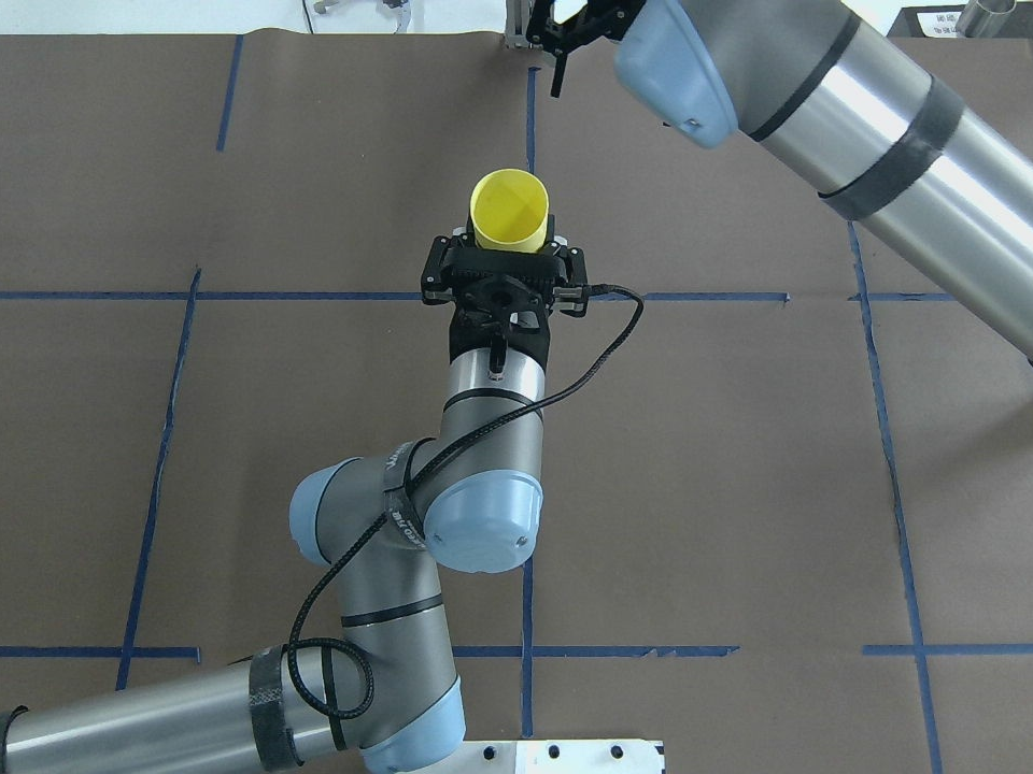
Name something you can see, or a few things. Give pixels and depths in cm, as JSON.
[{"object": "metal cup", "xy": [980, 19], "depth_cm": 107.7}]
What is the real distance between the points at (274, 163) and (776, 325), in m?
0.659
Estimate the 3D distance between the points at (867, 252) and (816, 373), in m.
0.182
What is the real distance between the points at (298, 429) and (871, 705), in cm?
65.7
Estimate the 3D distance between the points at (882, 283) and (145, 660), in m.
0.908
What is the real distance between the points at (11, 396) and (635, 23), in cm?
82.5
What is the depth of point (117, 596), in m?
0.768
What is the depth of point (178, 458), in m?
0.822
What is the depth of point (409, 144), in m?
0.976
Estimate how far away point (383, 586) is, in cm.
52.9
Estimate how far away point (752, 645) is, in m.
0.760
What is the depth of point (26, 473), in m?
0.817
